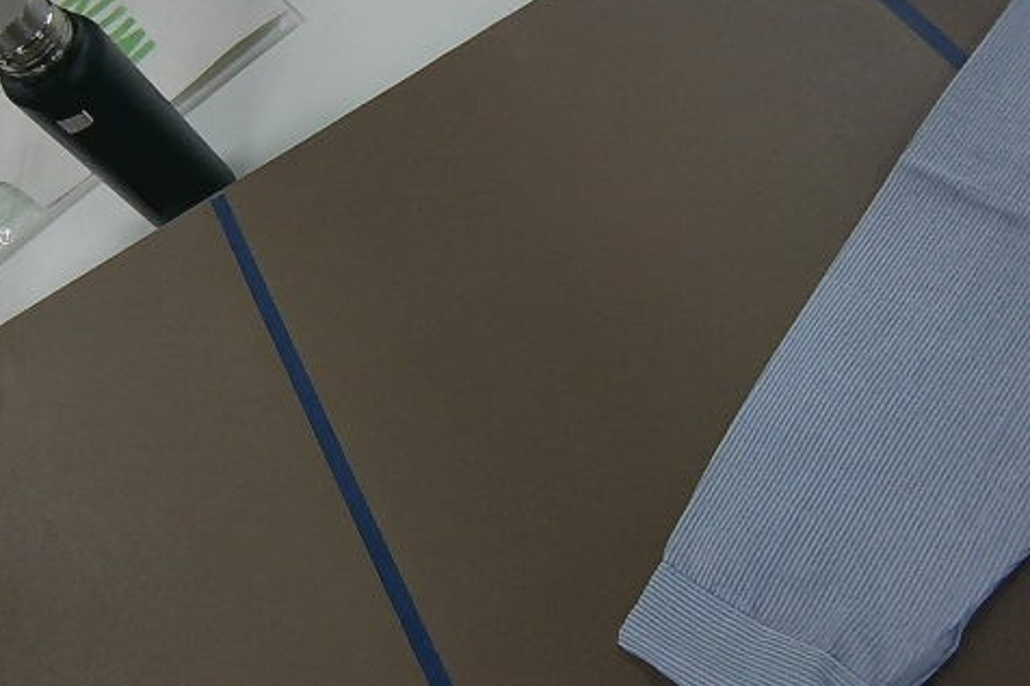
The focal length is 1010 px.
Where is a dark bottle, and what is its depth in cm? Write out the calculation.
Location: (63, 70)
Edge pixels: (55, 134), (128, 61)
Apparent size = sqrt((128 - 55)^2 + (134 - 61)^2) = 103 px
Real size ≈ 6.7 cm
Distance from the camera = focal length * real size / apparent size = 1010 * 6.7 / 103 = 65.7 cm
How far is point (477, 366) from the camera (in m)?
0.542
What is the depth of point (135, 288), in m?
0.622
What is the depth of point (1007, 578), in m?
0.436
